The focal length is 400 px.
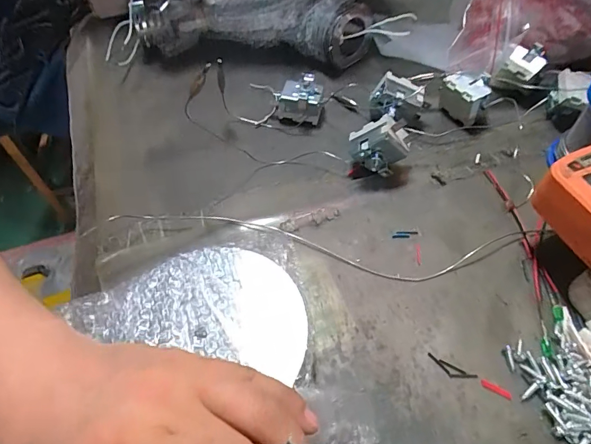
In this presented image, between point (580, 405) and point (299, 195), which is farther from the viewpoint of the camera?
point (299, 195)

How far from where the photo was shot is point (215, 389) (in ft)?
0.542

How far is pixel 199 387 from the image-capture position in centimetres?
16.5

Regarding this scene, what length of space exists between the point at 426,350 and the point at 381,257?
66 mm

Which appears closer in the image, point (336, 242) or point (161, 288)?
point (161, 288)

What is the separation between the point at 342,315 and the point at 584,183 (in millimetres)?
152

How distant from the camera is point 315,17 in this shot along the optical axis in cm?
37.6

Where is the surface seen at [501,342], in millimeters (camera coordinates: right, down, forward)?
(119, 70, 234)

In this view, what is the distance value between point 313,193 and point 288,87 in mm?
103

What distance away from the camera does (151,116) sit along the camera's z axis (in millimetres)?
367

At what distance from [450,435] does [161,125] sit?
0.314m

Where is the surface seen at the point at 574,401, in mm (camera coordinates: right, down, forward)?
(144, 93, 211)

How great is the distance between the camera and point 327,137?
1.117ft

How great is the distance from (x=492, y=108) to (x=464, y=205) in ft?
0.370

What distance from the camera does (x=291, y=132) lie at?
35.0 centimetres

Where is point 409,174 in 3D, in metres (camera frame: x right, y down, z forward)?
(0.089, -0.037, 0.311)

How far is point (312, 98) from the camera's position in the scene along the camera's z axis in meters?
0.341

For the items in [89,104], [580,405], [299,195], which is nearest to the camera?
[580,405]

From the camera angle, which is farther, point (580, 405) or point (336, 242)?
point (336, 242)

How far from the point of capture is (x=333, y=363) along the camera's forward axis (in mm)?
231

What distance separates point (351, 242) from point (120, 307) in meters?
0.154

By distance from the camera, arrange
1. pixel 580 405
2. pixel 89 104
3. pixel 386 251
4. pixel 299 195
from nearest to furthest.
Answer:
pixel 580 405
pixel 386 251
pixel 299 195
pixel 89 104

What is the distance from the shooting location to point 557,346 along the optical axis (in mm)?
228
